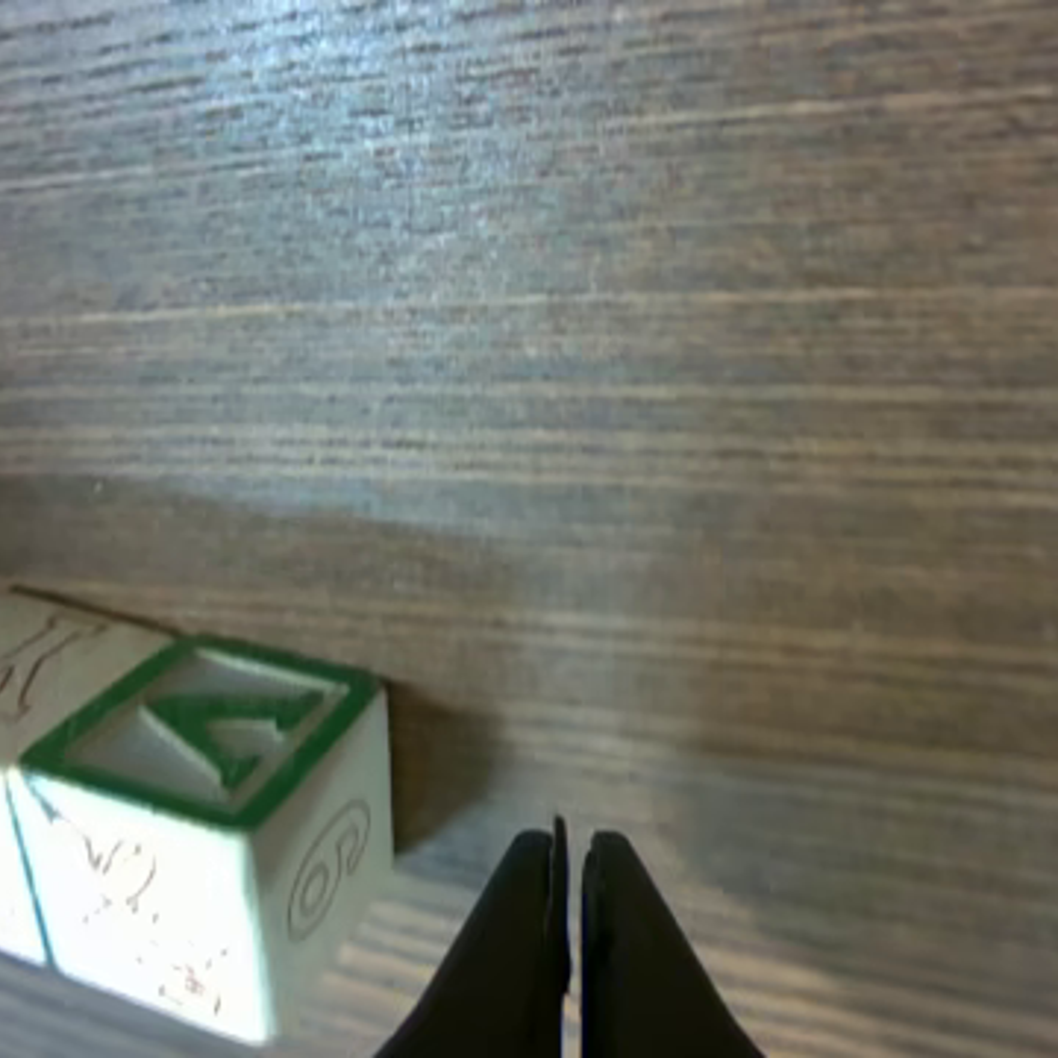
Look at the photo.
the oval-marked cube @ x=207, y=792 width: 0.043 m
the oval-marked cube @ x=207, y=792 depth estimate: 0.096 m
